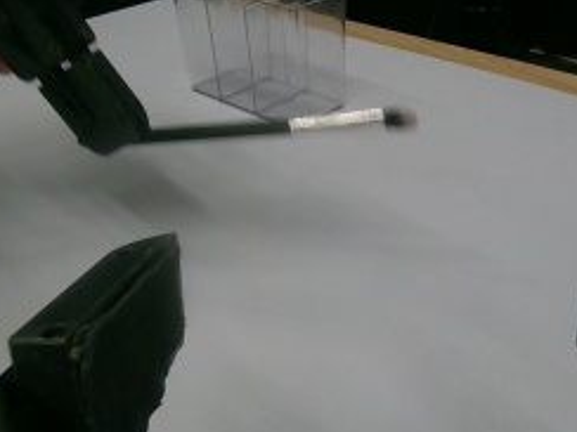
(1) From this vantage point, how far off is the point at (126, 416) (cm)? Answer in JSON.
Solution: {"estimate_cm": 7.3}
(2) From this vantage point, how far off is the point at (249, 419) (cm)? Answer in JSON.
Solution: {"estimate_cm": 19.5}
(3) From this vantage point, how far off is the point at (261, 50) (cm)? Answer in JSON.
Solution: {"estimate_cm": 36.4}
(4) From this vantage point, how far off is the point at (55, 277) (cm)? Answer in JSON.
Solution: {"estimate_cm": 27.0}
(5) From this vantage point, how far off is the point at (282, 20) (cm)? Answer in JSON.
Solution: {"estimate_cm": 33.6}
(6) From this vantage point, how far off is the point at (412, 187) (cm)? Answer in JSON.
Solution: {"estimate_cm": 31.3}
